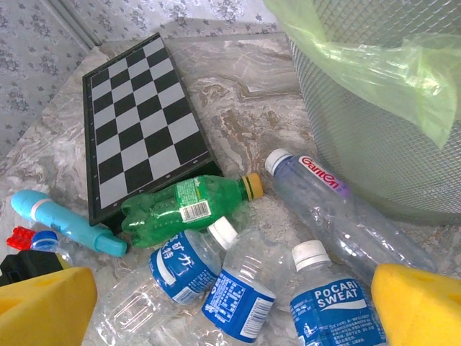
Between the white cap @ <310, 252> and the checkered board, the one more in the foreground is the white cap.
The white cap @ <310, 252> is approximately two centimetres in width.
The physical width of the labelled green bottle comes out to six centimetres.
As far as I can tell, the labelled green bottle is thirty centimetres from the camera.
Measured along its longest side, the larger of the white cap @ <310, 252> and the labelled green bottle is the labelled green bottle.
